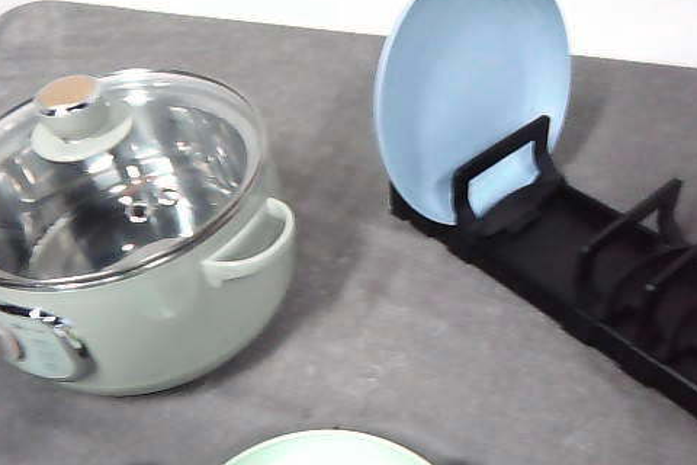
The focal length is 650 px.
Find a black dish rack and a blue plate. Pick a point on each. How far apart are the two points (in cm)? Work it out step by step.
Black dish rack: at (678, 311), depth ≈ 46.0 cm
Blue plate: at (475, 61), depth ≈ 52.6 cm
Gap across the image ≈ 23.6 cm
Depth gap = 52.6 - 46.0 = 6.6 cm
Straight-line distance = √(gap across the image² + depth gap²) = √(23.6² + 6.6²) = 24.5 cm
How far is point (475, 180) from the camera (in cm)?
54.8
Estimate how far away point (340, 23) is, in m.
0.832
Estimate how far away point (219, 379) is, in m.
0.504
